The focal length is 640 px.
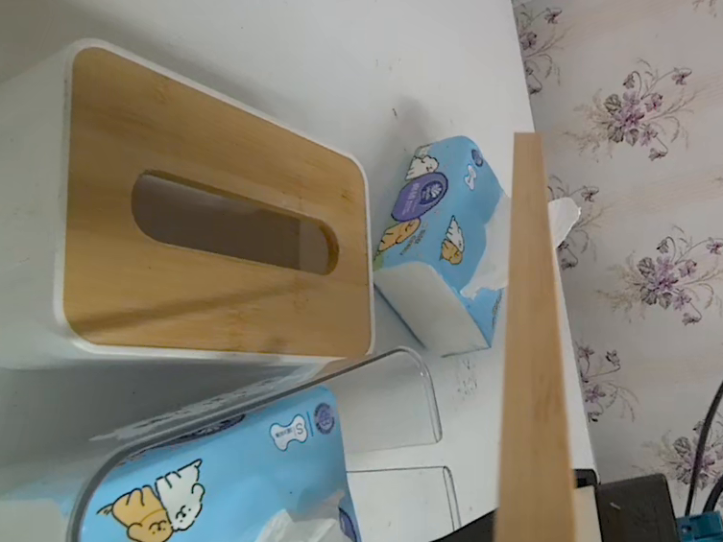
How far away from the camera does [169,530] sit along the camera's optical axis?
272mm

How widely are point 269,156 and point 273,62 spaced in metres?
0.124

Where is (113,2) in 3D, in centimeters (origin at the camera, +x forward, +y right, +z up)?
(38.0, -11.8, 12.9)

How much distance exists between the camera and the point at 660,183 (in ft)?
2.613

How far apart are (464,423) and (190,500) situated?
31.5 centimetres

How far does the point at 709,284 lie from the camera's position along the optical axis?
2.517 ft

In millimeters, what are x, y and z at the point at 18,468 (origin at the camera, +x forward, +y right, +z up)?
(306, -130, -75)

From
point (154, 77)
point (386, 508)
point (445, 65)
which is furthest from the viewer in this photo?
point (445, 65)

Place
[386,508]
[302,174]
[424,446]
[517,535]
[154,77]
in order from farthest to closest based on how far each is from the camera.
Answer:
[424,446] > [386,508] > [302,174] > [154,77] > [517,535]

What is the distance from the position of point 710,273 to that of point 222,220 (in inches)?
26.50

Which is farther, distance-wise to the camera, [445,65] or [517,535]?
[445,65]

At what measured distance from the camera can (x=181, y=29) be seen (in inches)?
16.10

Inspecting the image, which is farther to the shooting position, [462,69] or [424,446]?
[462,69]

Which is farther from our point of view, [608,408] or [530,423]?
[608,408]

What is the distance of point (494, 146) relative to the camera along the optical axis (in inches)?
27.11

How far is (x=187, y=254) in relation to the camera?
1.027 feet

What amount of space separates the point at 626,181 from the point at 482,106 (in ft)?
0.885

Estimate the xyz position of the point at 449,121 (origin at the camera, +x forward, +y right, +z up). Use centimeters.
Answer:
(62.5, 8.9, 13.5)

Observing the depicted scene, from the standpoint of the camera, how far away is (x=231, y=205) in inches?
13.33

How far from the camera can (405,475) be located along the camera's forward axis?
0.484 m

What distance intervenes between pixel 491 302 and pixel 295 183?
0.628 feet

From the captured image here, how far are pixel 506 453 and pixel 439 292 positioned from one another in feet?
1.248

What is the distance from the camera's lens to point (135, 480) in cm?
27.0
